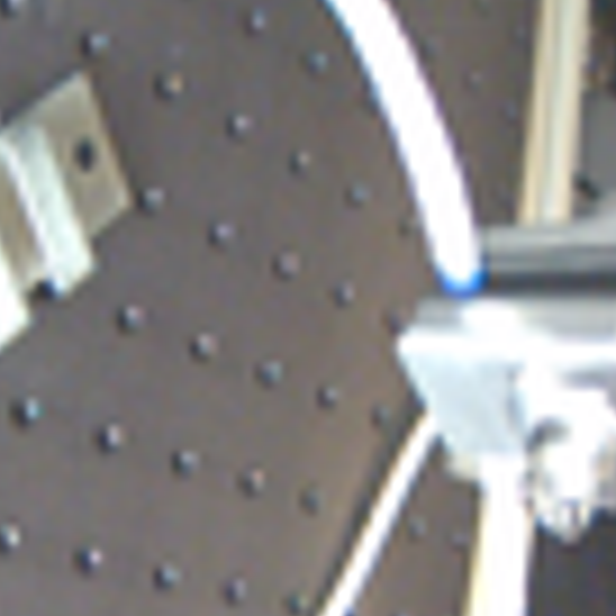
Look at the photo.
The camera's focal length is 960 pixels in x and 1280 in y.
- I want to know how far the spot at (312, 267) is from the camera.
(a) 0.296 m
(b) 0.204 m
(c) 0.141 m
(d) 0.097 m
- (a) 0.296 m
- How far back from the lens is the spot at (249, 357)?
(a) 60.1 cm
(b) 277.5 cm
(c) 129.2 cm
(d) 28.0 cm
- (d) 28.0 cm
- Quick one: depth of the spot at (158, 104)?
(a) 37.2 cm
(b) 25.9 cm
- (b) 25.9 cm
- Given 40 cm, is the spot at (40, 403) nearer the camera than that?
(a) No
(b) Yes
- (b) Yes
